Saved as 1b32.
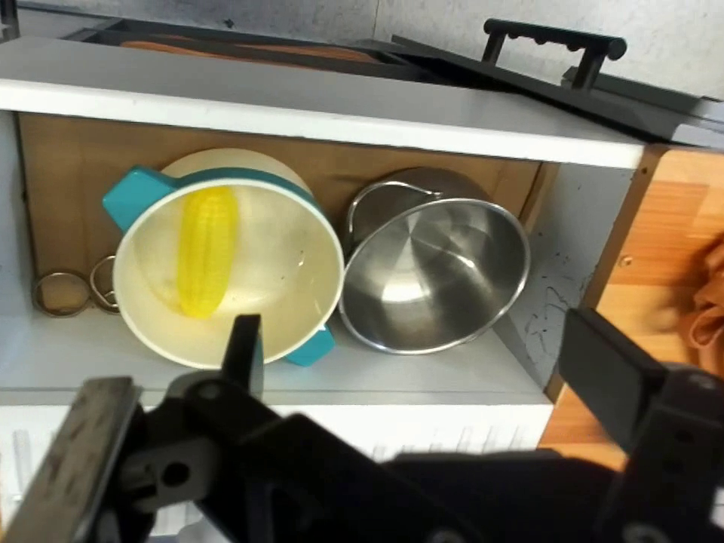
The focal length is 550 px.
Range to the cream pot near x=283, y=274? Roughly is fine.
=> 0.37 m
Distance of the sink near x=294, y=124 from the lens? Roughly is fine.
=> 0.25 m
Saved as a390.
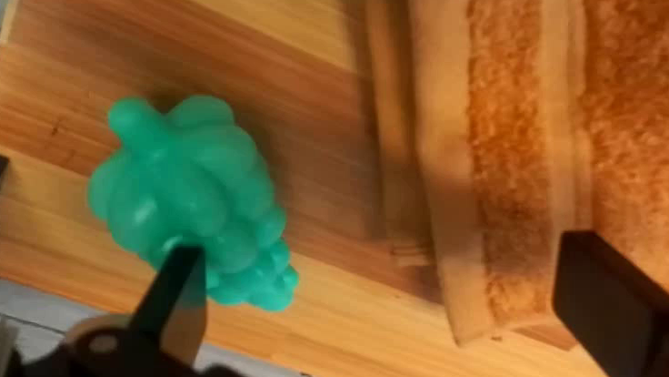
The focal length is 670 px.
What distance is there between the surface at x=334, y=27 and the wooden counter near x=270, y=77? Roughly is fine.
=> 0.02 m
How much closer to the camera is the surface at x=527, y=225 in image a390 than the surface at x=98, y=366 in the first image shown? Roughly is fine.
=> 0.13 m
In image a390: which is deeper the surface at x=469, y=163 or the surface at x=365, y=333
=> The surface at x=365, y=333
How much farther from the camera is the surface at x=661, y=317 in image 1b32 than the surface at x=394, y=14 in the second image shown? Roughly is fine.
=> 0.18 m
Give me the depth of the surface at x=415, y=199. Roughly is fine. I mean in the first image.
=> 0.32 m
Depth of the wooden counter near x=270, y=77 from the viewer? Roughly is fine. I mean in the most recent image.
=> 0.17 m
